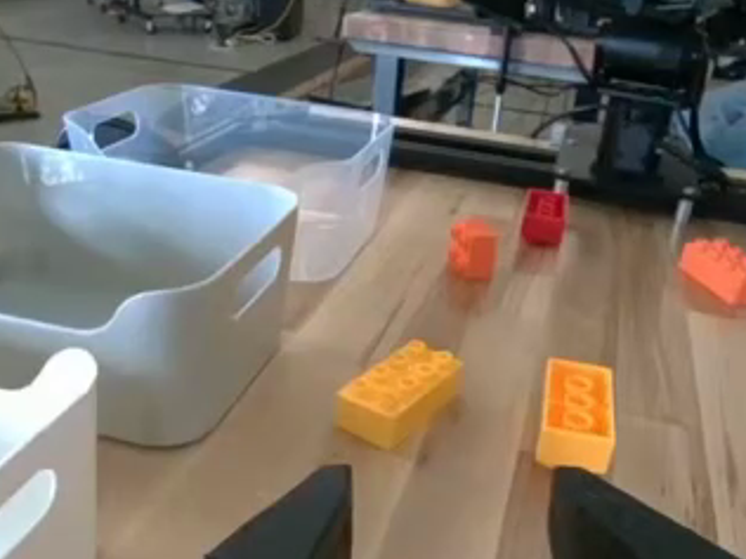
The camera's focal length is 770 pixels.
If a ripple spread out evenly in all directions from the camera, which object would it pass first, the orange-red block at column 716, row 262 or the yellow-orange block at column 393, row 399?

the yellow-orange block

Reading across the image the way English is read, which one comes later, the yellow-orange block at column 393, row 399 or the orange-red block at column 716, row 262?

the orange-red block

To get the yellow-orange block at column 393, row 399 sliding away from the orange-red block at column 716, row 262, which side of it do I hit, left or right, camera view?

right

If the photo were flipped upside down, which of the orange-red block at column 716, row 262 or the yellow-orange block at column 393, row 399 would end up nearer the top edge?

the yellow-orange block

